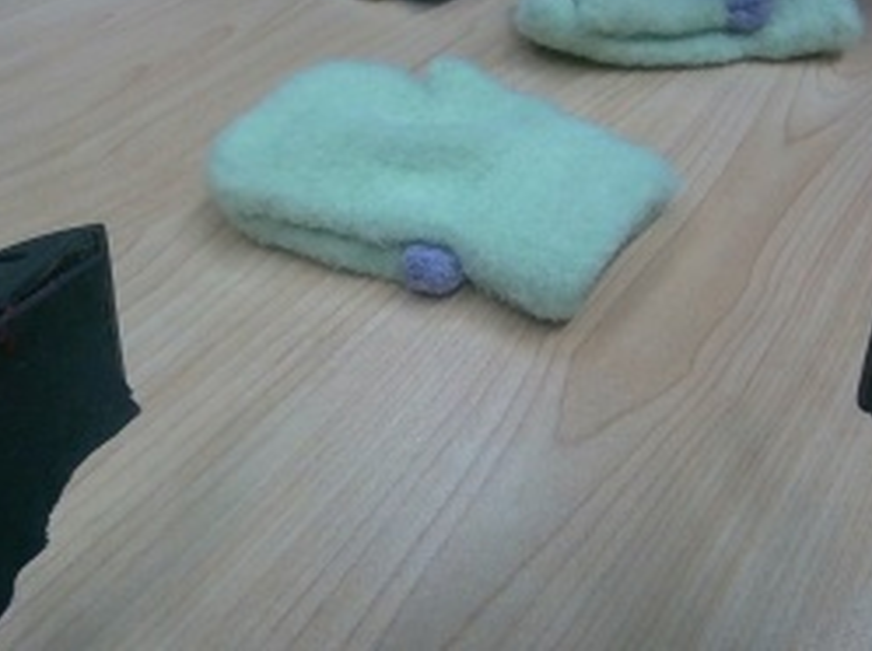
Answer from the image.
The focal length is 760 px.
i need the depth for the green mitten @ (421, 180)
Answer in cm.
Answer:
19.3 centimetres
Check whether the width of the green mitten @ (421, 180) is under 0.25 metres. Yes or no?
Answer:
Yes
